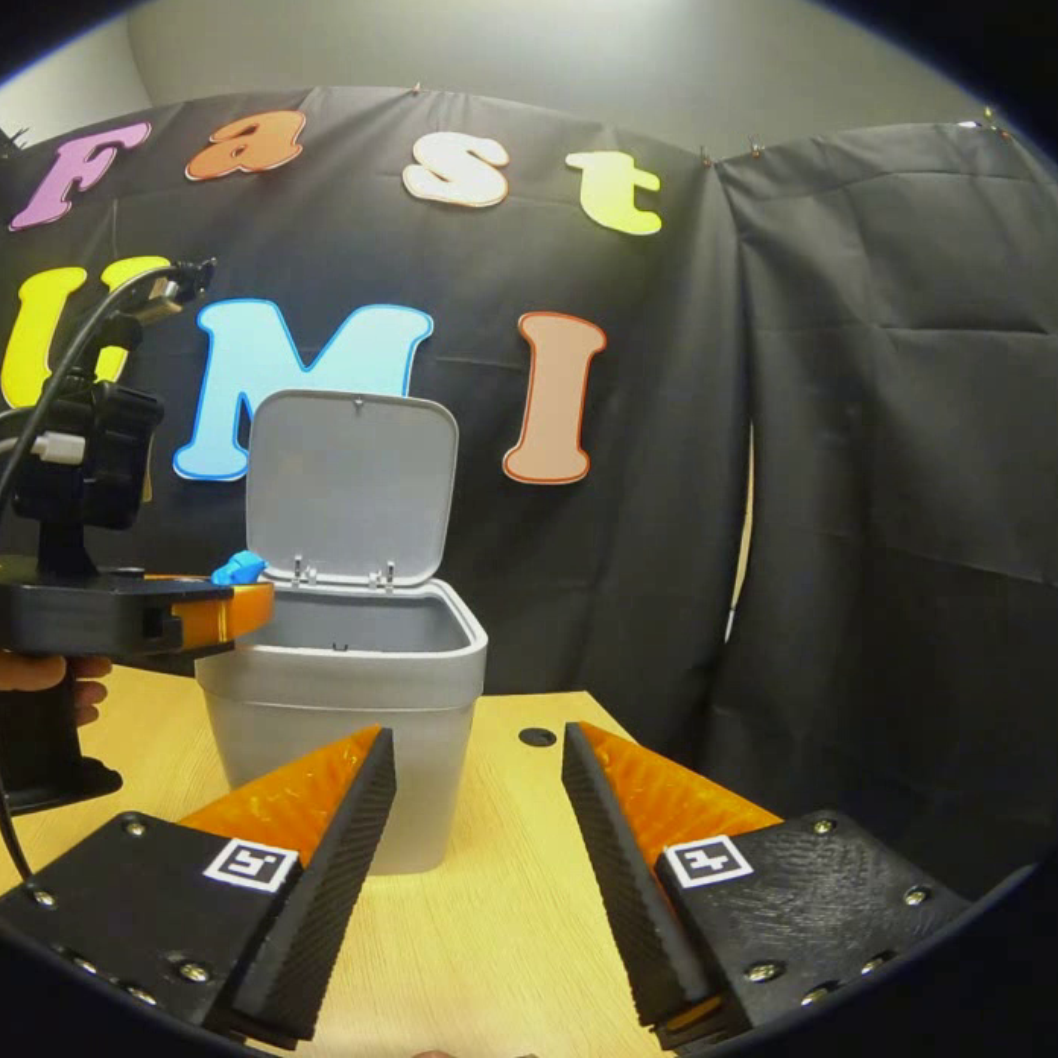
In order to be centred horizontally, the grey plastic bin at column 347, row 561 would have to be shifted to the right.
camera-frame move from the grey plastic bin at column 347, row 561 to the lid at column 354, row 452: 1.4cm right, 11.5cm up and 2.9cm back
